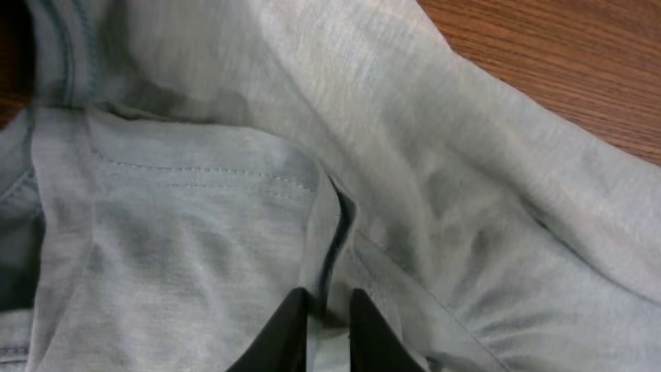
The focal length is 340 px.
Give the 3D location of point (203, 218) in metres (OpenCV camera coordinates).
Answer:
(-0.041, 0.010, 0.107)

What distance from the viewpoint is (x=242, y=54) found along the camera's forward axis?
0.335ft

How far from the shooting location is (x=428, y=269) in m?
0.127

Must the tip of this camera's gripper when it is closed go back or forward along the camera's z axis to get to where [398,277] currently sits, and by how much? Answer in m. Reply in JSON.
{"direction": "forward", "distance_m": 0.028}

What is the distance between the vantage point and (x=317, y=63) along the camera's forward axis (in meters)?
0.108

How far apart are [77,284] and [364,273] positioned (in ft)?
0.296

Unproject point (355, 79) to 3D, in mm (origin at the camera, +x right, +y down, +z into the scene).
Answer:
(8, -36, 112)

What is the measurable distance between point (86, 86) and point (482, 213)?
14.0 cm

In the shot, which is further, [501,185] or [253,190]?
[501,185]

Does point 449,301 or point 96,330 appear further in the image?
point 449,301

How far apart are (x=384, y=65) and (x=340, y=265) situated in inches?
2.73

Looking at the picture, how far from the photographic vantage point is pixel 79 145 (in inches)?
3.80

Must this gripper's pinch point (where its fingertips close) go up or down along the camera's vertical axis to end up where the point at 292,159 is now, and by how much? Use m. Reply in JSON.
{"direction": "up", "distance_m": 0.043}

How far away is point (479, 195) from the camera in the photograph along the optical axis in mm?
129

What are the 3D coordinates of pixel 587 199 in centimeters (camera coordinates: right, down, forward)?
(11.0, 0.5, 14.2)

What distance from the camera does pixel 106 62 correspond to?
96 mm

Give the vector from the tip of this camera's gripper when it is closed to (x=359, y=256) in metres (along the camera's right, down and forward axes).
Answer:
(0.011, -0.009, 0.023)

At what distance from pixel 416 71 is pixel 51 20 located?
0.356 ft

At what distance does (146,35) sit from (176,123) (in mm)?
26

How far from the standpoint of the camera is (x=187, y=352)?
4.32 inches

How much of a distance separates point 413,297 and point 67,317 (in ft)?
0.374

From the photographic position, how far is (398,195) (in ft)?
0.390

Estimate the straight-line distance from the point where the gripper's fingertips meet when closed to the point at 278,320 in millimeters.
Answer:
24

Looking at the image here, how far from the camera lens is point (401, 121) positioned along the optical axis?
11.8 centimetres

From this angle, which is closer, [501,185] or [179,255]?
[179,255]
